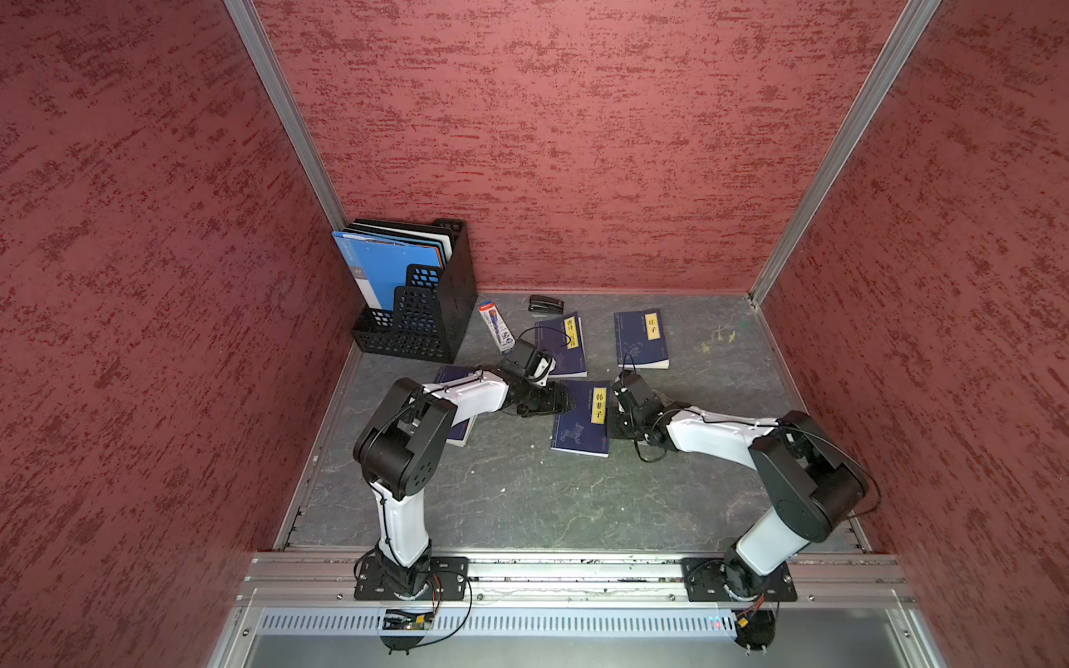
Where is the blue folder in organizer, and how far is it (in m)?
(382, 268), 0.927 m
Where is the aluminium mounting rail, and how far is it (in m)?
(820, 579), 0.772 m
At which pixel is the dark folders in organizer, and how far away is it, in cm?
(442, 237), 91.7 cm
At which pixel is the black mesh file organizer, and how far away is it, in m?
(431, 296), 0.867 m
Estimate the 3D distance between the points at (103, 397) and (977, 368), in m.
1.246
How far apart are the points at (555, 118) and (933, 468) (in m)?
0.966
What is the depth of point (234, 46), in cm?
72.5
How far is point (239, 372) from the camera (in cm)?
73.7
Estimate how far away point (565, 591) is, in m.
0.747
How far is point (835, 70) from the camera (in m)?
0.799
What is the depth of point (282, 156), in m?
0.850
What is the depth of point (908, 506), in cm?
75.4
